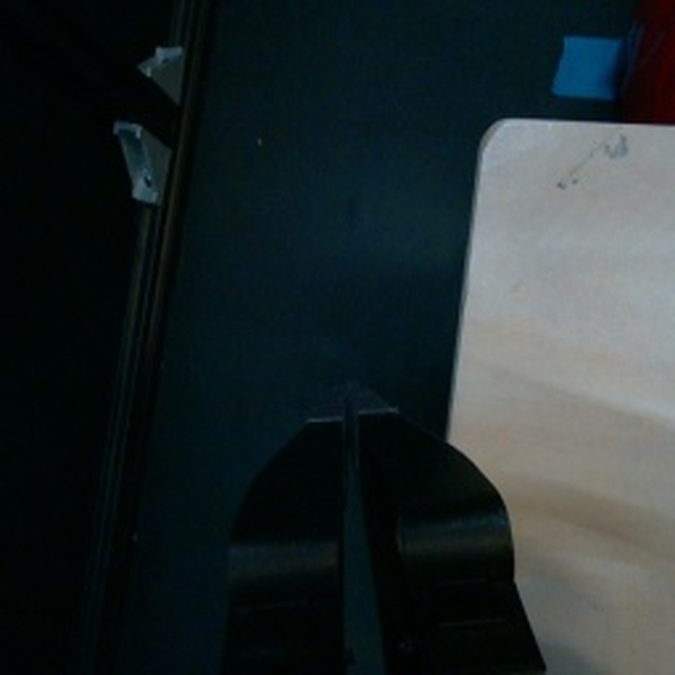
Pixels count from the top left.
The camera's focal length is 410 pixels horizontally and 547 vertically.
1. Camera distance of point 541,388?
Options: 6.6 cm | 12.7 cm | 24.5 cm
12.7 cm
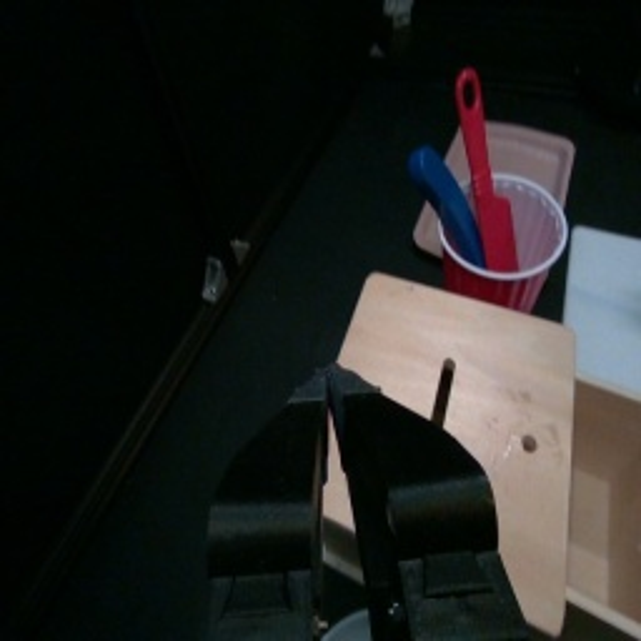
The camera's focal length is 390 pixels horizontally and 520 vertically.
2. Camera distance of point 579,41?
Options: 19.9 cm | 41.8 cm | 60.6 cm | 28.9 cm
60.6 cm
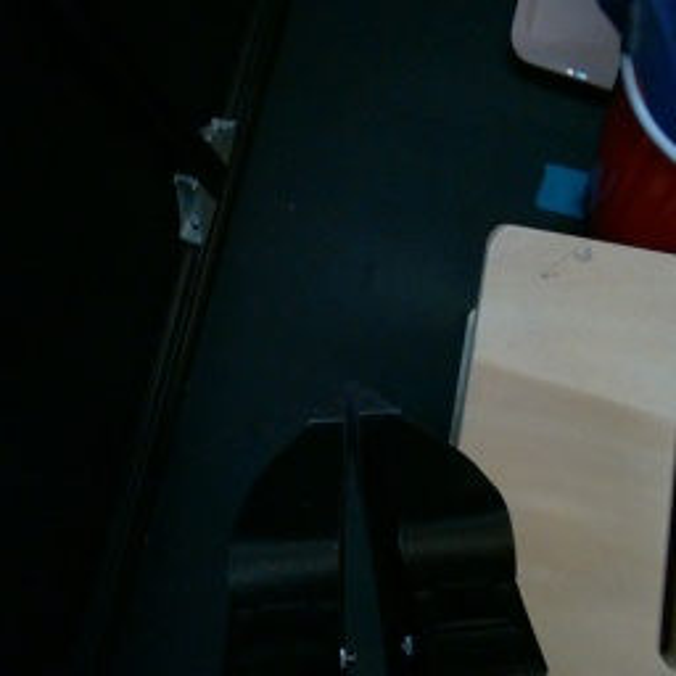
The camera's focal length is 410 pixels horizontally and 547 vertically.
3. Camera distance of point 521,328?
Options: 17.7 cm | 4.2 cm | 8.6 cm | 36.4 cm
17.7 cm
